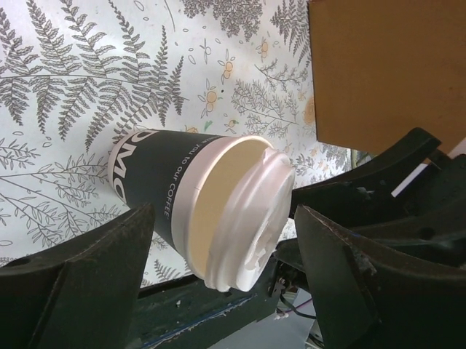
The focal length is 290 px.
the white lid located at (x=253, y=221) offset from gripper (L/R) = Right 1.3 cm.
